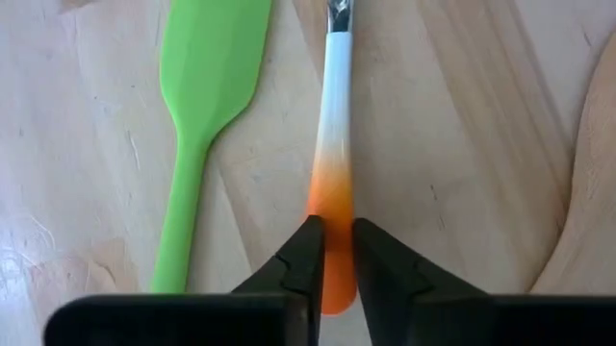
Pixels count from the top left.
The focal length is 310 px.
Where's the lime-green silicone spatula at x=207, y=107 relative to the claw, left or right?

The answer is left.

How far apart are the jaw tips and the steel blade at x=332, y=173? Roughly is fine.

1 in.

